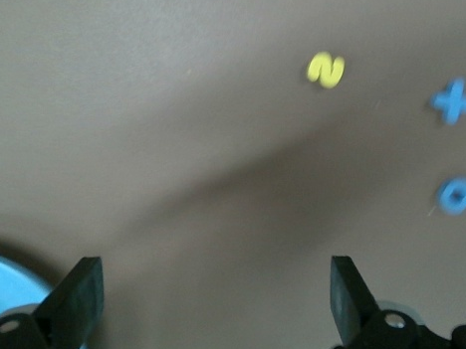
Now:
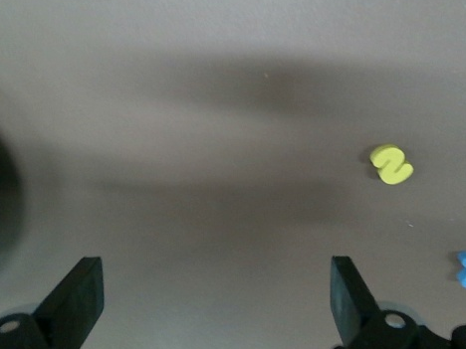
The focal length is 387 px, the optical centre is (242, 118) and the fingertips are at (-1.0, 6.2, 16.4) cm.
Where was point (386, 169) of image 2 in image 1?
[323, 76]
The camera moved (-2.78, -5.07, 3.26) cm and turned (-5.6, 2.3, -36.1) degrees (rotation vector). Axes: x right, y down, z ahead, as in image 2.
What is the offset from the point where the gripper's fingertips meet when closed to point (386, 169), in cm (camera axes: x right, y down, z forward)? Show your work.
Match in image 1: (323, 76)
Lens distortion: small
Corrected for the turn = (323, 76) rotated by (5.6, -2.3, 36.1) degrees = (329, 92)
Parallax in y = 92 - 169 = -77 px
Pixels from centre = 92 - 118 = -26 px
Depth = (focal length * move down - pixels from centre * move ahead) / parallax = (387 * (-5.07) - (-26) * 3.26) / (-77) = (-1962.09 - (-84.76)) / (-77) = -1877.33 / (-77) = 24.4 cm
Right of the camera = (x - centre x) * depth / focal length = (386 - 242) * 24.4 / 387 = 9.1 cm
Down from the camera = (y - centre y) * depth / focal length = (169 - 118) * 24.4 / 387 = 3.2 cm
Offset = (right, down, depth) - fingertips = (9.1, 3.2, 24.4) - (-1.0, 6.2, 16.4) = (10.1, -3.0, 8.0) cm
Between the fingers? no
